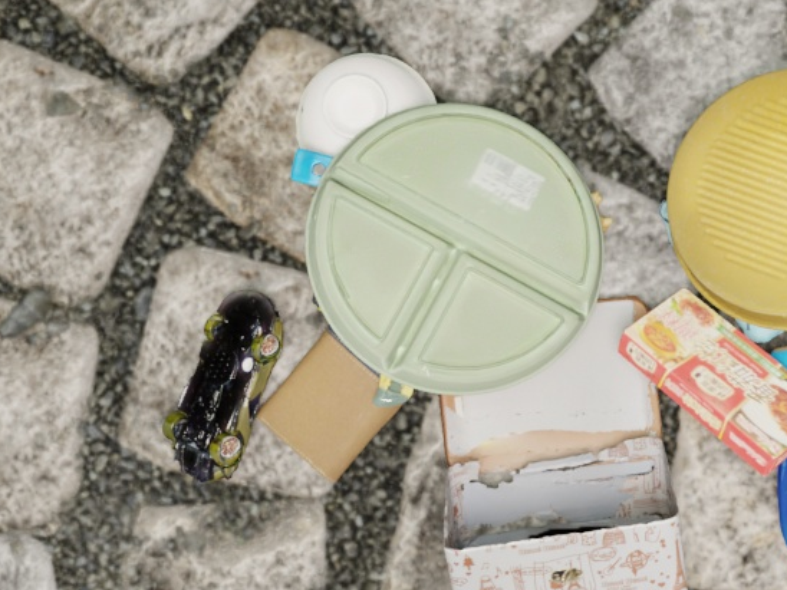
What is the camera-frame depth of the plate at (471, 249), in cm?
99.8
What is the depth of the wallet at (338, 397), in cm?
106.2
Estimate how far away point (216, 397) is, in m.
1.030
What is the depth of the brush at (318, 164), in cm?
103.4
